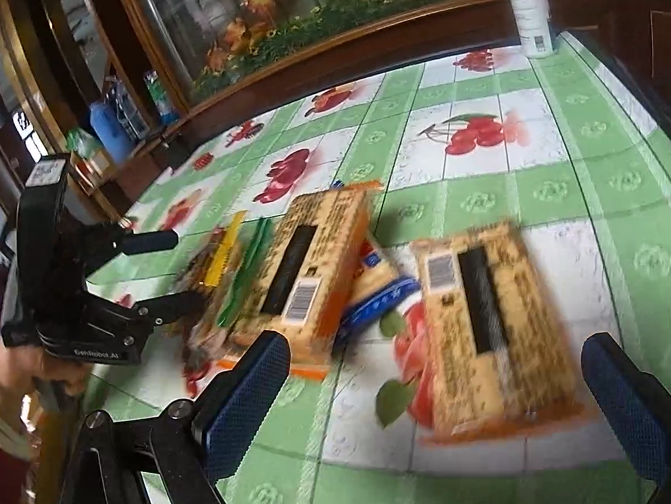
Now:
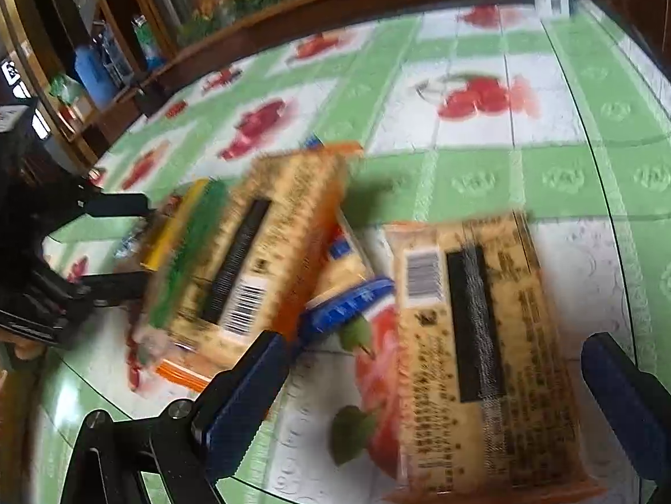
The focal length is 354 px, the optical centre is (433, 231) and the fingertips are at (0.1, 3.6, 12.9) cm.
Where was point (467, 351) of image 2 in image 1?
[479, 320]
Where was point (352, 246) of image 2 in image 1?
[381, 257]
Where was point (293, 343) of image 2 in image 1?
[338, 333]
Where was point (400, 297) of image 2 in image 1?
[425, 288]
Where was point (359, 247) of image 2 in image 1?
[388, 259]
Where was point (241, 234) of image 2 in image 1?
[291, 252]
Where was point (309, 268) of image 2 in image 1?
[349, 274]
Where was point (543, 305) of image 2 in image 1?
[533, 282]
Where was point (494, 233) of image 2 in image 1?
[493, 235]
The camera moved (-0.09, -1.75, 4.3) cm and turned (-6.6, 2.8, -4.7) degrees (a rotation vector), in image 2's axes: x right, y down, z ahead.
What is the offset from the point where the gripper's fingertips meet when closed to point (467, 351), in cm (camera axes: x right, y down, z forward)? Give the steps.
In image 1: (479, 320)
Lens distortion: small
Corrected for the turn = (479, 320) rotated by (6.6, -2.8, 4.7) degrees = (455, 280)
Shift in y = 280 - 351 = -71 px
Pixels from centre = 280 - 231 = 49 px
Depth = (focal length * move down - pixels from centre * move ahead) / shift = (354 * (-1.75) - 49 * 4.3) / (-71) = (-619.5 - 210.7) / (-71) = -830.2 / (-71) = 11.7 cm
Right of the camera ~ 1.2 cm
Down from the camera ~ 4.1 cm
Offset = (right, down, depth) - fingertips = (1.2, 4.1, 11.7) - (0.1, 3.6, 12.9) = (1.1, 0.5, -1.2) cm
If I closed now, would that point be between the fingertips? yes
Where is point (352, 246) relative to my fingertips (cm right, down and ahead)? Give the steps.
In image 1: (381, 257)
Lens distortion: small
Corrected for the turn = (381, 257) rotated by (6.6, -2.8, 4.7) degrees = (363, 211)
Shift in y = 211 - 246 = -35 px
Pixels from centre = 211 - 231 = -20 px
Depth = (focal length * move down - pixels from centre * move ahead) / shift = (354 * (-1.75) - (-20) * 4.3) / (-35) = (-619.5 - (-86)) / (-35) = -533.5 / (-35) = 15.2 cm
Right of the camera = (x - centre x) * depth / focal length = (352 - 433) * 15.2 / 354 = -3.5 cm
Down from the camera = (y - centre y) * depth / focal length = (246 - 231) * 15.2 / 354 = 0.6 cm
Offset = (right, down, depth) - fingertips = (-3.5, 0.6, 15.2) - (0.1, 3.6, 12.9) = (-3.6, -3.0, 2.3) cm
If I closed now, would that point be between the fingertips? no
